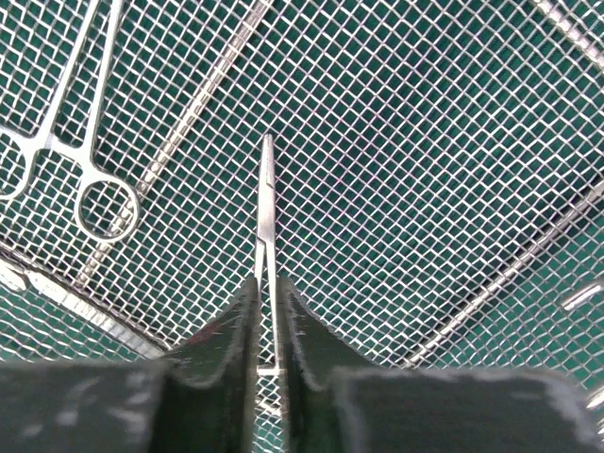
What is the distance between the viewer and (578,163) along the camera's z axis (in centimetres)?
16.8

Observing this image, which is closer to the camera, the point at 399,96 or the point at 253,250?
the point at 399,96

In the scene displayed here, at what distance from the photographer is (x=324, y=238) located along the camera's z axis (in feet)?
0.583

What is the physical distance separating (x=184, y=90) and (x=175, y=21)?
24 mm

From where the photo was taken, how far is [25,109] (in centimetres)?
15.5

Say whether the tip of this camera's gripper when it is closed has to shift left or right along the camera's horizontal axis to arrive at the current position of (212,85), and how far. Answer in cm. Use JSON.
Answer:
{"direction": "left", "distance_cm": 2.2}

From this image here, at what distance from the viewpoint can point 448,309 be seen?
19.2 centimetres

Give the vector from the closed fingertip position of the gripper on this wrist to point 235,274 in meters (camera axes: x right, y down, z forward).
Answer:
(-0.018, 0.000, 0.033)

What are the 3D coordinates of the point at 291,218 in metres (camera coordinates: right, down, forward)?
(-0.005, -0.003, 0.173)

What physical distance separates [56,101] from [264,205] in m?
0.089

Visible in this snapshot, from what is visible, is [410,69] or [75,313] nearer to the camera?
[410,69]

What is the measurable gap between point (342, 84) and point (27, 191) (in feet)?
0.452

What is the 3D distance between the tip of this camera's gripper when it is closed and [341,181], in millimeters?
52

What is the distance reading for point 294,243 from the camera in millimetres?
179

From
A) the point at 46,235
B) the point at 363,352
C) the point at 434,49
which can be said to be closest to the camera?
the point at 363,352

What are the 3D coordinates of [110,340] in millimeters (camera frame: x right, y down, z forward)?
(-94, 56, 193)

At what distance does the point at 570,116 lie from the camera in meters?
0.162

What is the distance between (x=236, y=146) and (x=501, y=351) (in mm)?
156

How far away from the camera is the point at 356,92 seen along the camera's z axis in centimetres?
15.7

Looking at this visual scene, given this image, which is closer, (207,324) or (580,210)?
(207,324)

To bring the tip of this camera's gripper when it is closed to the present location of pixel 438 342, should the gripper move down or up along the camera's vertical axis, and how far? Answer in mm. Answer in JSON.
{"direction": "down", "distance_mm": 34}

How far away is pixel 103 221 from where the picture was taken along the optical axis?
174mm

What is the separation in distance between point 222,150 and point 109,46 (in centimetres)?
5.4

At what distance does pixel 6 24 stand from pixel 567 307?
0.234m

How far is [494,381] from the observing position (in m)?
0.034

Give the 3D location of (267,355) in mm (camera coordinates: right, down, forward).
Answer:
(-17, 63, 198)

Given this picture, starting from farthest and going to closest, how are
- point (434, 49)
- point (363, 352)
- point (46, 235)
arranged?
point (46, 235) > point (434, 49) > point (363, 352)
